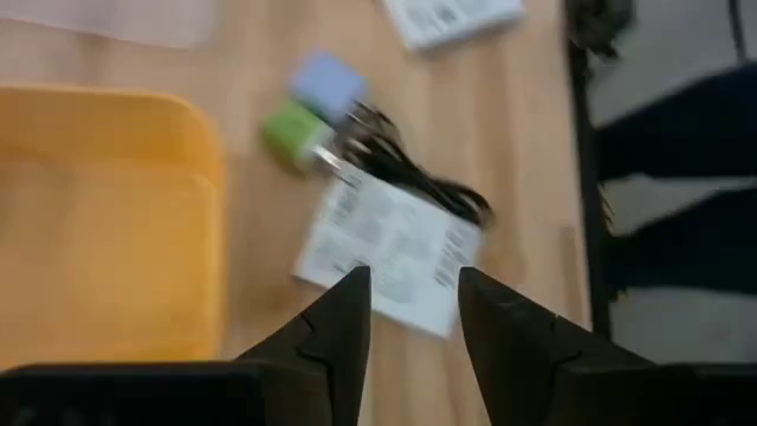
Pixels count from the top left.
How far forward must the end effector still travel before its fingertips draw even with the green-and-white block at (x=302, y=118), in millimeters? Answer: 158 mm
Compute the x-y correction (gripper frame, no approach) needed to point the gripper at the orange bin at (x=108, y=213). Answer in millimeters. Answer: 178 mm to the left; 22 mm down
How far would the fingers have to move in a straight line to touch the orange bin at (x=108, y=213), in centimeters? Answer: 21.7 cm
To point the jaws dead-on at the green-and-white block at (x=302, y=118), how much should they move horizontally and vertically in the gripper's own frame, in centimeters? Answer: 6.2 cm to the left; 3.0 cm up
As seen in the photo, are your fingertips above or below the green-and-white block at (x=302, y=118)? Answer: below
